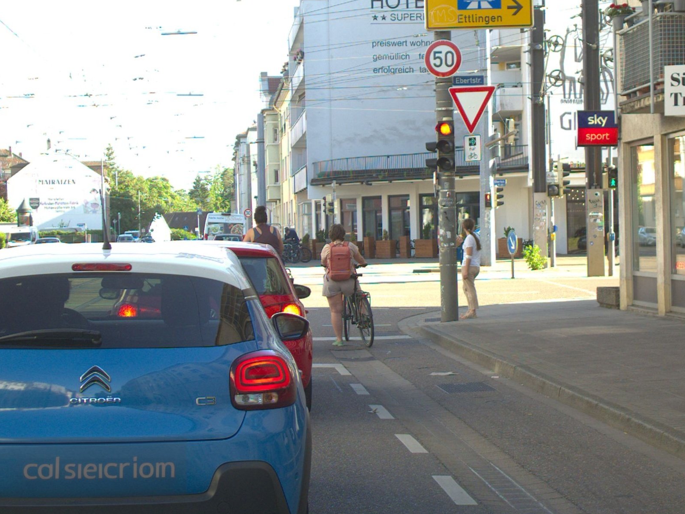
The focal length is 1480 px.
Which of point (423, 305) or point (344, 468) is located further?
point (423, 305)

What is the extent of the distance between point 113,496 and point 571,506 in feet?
12.4

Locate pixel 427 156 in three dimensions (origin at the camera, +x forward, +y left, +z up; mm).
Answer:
(74255, -4255, 5031)

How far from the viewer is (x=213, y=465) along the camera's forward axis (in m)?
5.55

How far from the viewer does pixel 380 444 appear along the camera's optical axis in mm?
10810

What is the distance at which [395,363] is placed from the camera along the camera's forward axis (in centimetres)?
1791

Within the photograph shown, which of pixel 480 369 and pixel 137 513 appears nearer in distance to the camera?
pixel 137 513

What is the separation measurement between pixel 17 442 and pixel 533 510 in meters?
3.75

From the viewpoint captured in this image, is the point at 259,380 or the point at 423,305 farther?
the point at 423,305

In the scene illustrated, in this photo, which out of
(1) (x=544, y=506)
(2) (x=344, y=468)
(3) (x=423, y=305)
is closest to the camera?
(1) (x=544, y=506)

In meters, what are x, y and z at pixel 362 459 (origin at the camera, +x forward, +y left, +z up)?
(10.11, -0.14, -1.37)

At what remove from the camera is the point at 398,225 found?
72358 mm

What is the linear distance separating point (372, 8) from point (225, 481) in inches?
2737

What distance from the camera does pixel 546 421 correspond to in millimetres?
11817

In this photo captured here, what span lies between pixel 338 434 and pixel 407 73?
63.6 m

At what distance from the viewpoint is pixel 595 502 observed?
853cm

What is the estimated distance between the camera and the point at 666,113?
1914 centimetres

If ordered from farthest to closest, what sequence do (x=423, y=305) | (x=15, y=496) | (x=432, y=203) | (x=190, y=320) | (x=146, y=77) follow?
(x=432, y=203)
(x=146, y=77)
(x=423, y=305)
(x=190, y=320)
(x=15, y=496)

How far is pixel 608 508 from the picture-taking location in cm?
826

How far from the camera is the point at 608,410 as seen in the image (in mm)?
11783

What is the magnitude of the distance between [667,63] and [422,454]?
1036cm

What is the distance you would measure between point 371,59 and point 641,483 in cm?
6579

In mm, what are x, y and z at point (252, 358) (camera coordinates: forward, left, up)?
(5803, 353, -398)
